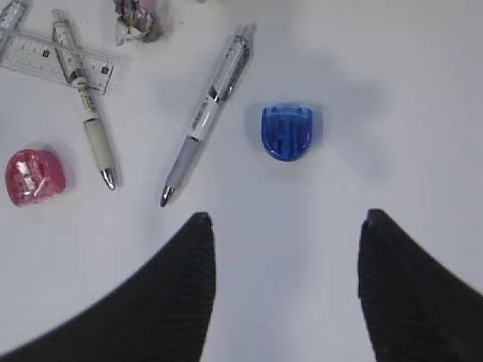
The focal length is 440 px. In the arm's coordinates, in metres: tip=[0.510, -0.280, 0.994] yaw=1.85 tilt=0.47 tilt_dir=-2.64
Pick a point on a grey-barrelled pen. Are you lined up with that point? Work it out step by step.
Grey-barrelled pen: pixel (237, 56)
Spot straight below the gripper: (309, 174)
Error right in the image ~ -0.054 m
Error up in the image ~ 0.088 m
Image right, in the arm's axes = (cos(yaw), sin(yaw)) = (cos(1.85), sin(1.85)) = (-0.276, 0.961)
Image up, in the arm's axes = (-sin(yaw), cos(yaw)) = (-0.961, -0.276)
Move = error right * image right + error up * image up = -0.054 * (-0.276, 0.961) + 0.088 * (-0.961, -0.276) = (-0.070, -0.076) m
Goal = tip + move = (0.510, -0.280) + (-0.070, -0.076) = (0.440, -0.356) m
Length of the move = sqrt((-0.070)**2 + (-0.076)**2) = 0.103 m
Lined up (within 0.02 m)? 0.103 >= 0.02, so no
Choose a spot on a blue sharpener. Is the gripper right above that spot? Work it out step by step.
Blue sharpener: pixel (287, 123)
Spot straight below the gripper: (309, 174)
Error right in the image ~ -0.015 m
Error up in the image ~ 0.037 m
Image right, in the arm's axes = (cos(yaw), sin(yaw)) = (cos(1.85), sin(1.85)) = (-0.276, 0.961)
Image up, in the arm's axes = (-sin(yaw), cos(yaw)) = (-0.961, -0.276)
Move = error right * image right + error up * image up = -0.015 * (-0.276, 0.961) + 0.037 * (-0.961, -0.276) = (-0.031, -0.025) m
Goal = tip + move = (0.510, -0.280) + (-0.031, -0.025) = (0.479, -0.305) m
Length of the move = sqrt((-0.031)**2 + (-0.025)**2) = 0.040 m
Lined up (within 0.02 m)? 0.040 >= 0.02, so no
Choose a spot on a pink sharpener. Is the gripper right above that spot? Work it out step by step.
Pink sharpener: pixel (34, 171)
Spot straight below the gripper: (309, 174)
Error right in the image ~ -0.203 m
Error up in the image ~ 0.004 m
Image right, in the arm's axes = (cos(yaw), sin(yaw)) = (cos(1.85), sin(1.85)) = (-0.276, 0.961)
Image up, in the arm's axes = (-sin(yaw), cos(yaw)) = (-0.961, -0.276)
Move = error right * image right + error up * image up = -0.203 * (-0.276, 0.961) + 0.004 * (-0.961, -0.276) = (0.052, -0.196) m
Goal = tip + move = (0.510, -0.280) + (0.052, -0.196) = (0.562, -0.476) m
Length of the move = sqrt(0.052**2 + (-0.196)**2) = 0.203 m
Lined up (within 0.02 m)? 0.203 >= 0.02, so no
